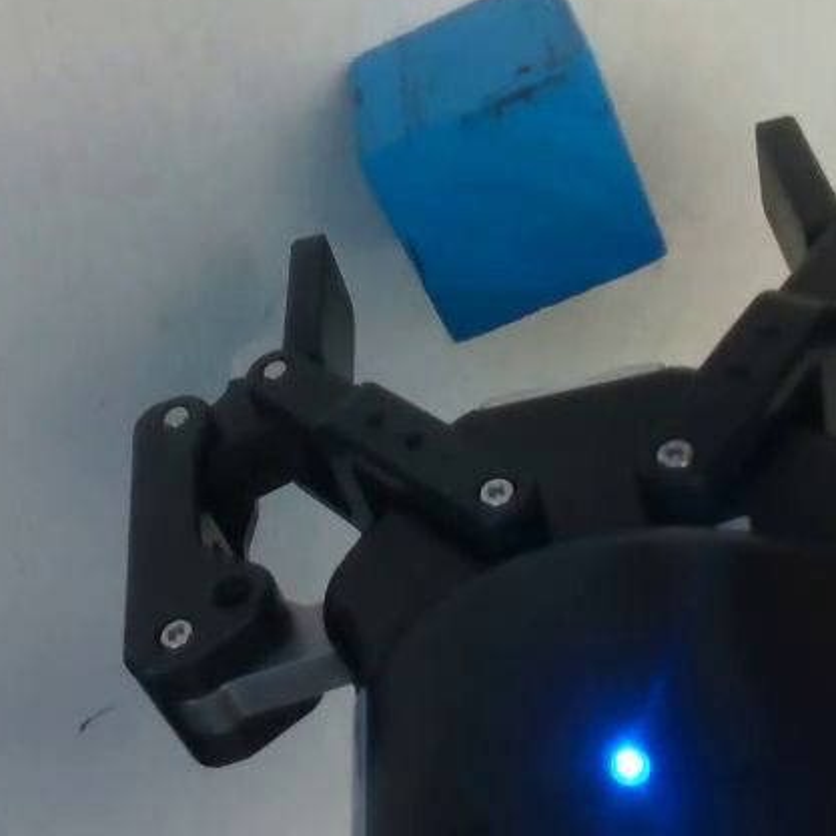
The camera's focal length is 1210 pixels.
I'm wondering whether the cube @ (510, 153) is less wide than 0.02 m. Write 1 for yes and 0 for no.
0

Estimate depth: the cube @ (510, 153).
23 cm

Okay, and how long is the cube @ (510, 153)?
7 cm

